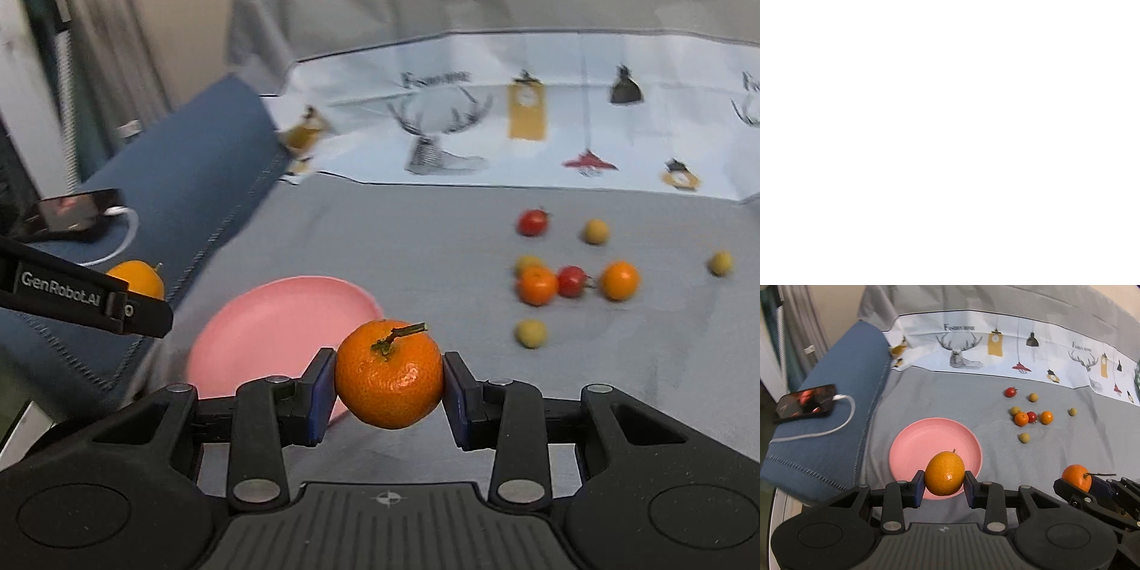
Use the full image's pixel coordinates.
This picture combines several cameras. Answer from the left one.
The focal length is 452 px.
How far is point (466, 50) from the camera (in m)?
0.667
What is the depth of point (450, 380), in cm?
12.0
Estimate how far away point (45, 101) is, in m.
0.873
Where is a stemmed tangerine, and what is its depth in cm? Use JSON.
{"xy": [387, 374], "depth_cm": 12.5}
